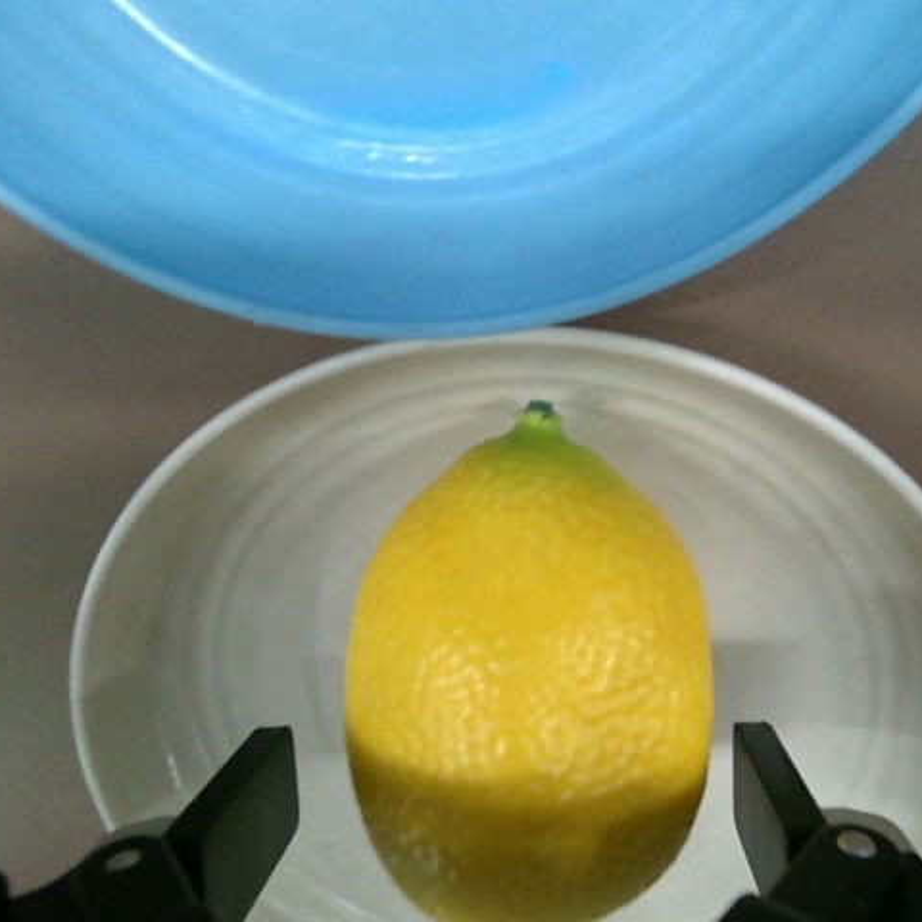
1. How far are you from the small oval yellow lemon located at [529, 673]? Measure from the fingertips. Measure in centimetres. Just the number.
6.1
